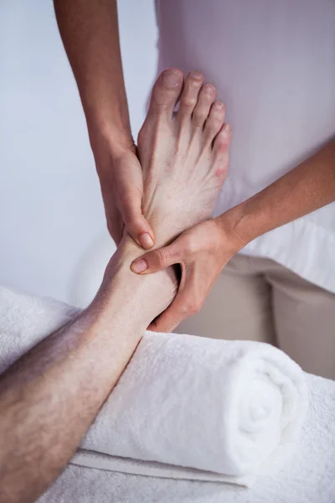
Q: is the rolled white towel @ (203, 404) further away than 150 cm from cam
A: No
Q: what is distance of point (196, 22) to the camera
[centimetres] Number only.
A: 135
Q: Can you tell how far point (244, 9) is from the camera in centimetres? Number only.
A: 131
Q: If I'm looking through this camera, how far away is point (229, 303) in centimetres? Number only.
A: 148
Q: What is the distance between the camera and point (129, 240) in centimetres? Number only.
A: 136
